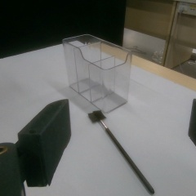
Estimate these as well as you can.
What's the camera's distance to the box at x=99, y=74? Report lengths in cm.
27.3cm.
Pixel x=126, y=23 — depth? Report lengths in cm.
190.1cm.
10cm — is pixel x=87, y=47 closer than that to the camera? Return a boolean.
False
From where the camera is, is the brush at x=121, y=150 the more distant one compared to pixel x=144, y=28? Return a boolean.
False
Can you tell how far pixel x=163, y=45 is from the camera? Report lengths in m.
2.054m.
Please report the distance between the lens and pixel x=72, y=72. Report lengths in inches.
13.8in.
